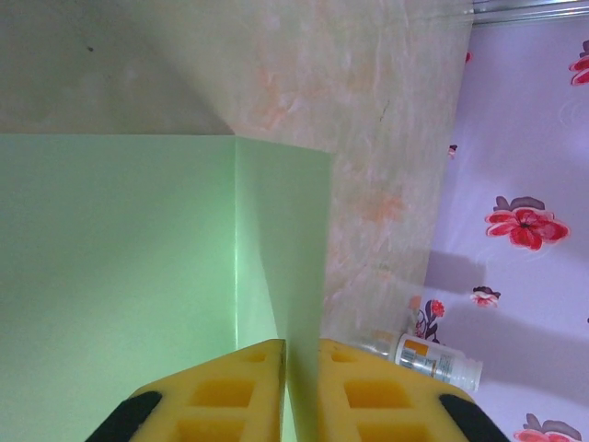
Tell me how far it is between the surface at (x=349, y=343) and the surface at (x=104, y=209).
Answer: 0.265 m.
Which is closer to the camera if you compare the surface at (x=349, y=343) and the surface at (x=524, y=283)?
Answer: The surface at (x=349, y=343).
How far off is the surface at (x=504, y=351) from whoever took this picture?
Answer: 0.604 m.
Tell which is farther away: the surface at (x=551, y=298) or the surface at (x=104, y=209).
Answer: The surface at (x=551, y=298).
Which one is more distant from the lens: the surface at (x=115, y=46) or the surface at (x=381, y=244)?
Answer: The surface at (x=381, y=244).
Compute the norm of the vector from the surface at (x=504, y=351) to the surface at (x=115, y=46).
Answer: 0.699 m.
